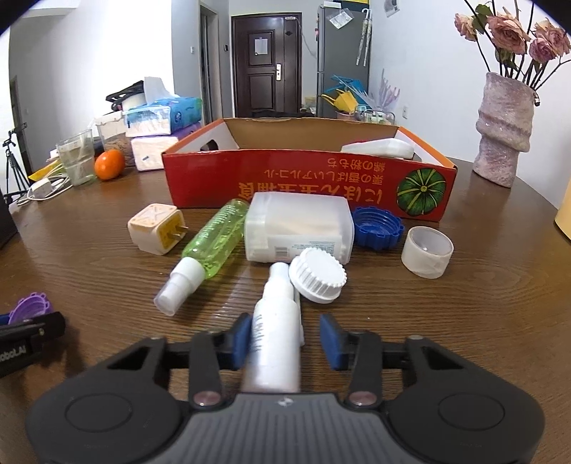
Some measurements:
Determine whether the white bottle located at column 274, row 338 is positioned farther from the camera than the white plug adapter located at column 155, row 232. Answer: No.
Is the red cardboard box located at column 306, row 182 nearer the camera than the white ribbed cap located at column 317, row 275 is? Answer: No.
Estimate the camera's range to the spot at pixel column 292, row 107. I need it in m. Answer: 4.049 m.
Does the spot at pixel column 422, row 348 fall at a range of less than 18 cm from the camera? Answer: Yes.
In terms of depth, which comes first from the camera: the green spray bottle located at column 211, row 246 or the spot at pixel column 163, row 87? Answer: The green spray bottle located at column 211, row 246.
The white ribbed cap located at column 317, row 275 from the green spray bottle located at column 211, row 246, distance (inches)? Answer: 3.4 in.
